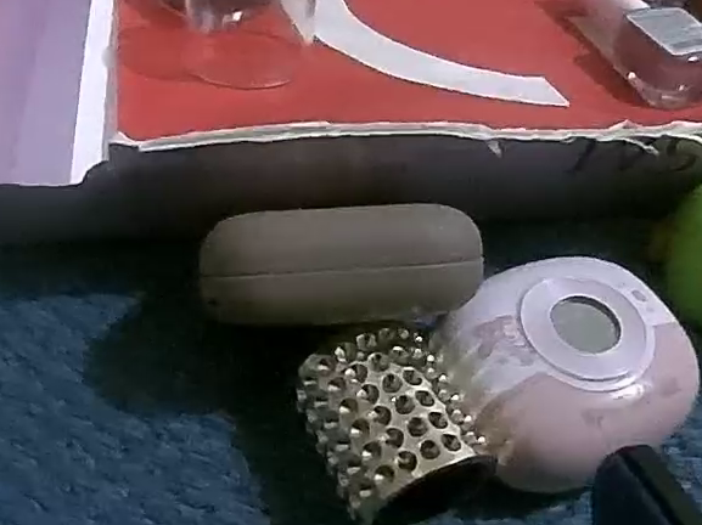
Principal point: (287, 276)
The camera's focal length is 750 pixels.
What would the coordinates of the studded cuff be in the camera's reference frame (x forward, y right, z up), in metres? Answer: (0.119, 0.016, -0.029)
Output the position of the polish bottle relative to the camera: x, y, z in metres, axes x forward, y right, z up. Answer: (0.224, 0.125, 0.069)
